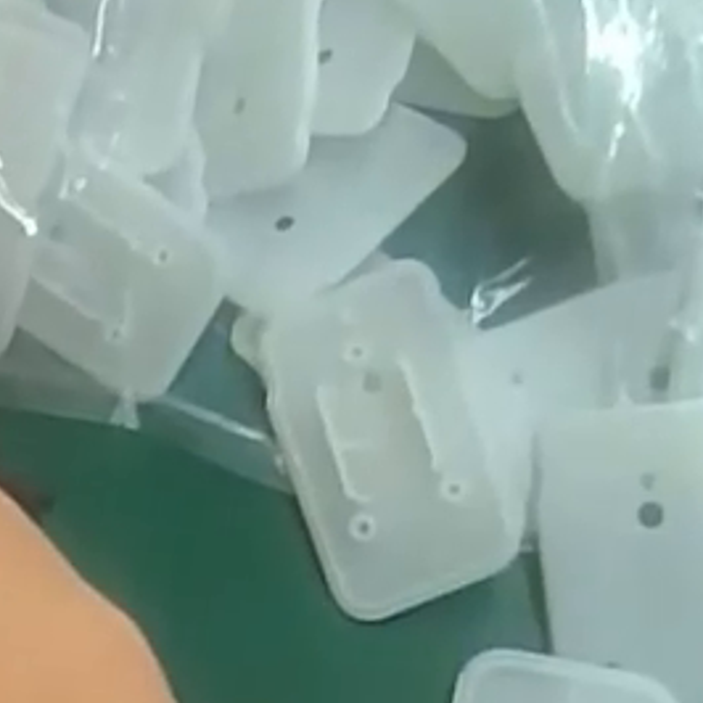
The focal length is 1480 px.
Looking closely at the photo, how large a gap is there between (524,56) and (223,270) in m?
0.084

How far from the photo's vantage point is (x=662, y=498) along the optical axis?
0.991ft

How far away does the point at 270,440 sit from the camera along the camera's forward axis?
325 millimetres

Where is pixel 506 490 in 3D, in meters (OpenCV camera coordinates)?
(0.032, 0.028, 0.308)

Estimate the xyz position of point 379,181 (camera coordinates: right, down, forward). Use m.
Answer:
(0.007, -0.041, 0.351)

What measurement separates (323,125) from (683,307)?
0.099 meters

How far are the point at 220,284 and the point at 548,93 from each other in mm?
86

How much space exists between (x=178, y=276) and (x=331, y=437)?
5.5 centimetres

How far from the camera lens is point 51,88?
0.332 m

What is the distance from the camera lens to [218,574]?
1.064 feet

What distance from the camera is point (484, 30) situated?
0.345 metres

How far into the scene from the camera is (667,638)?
0.962 ft

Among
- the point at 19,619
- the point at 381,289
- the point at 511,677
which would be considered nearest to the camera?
the point at 19,619

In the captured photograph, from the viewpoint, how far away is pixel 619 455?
12.05 inches

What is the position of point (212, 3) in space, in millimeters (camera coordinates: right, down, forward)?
(-34, -84, 351)

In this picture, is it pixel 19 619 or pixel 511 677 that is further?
pixel 511 677

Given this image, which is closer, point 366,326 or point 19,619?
point 19,619

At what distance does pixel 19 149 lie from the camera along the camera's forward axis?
0.333 metres

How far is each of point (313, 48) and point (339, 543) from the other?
4.77 inches

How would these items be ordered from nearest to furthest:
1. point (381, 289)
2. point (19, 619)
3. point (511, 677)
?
point (19, 619) → point (511, 677) → point (381, 289)

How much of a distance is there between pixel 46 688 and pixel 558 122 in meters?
0.161

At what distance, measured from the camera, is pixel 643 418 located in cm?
30.6

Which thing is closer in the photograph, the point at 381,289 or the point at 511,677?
the point at 511,677
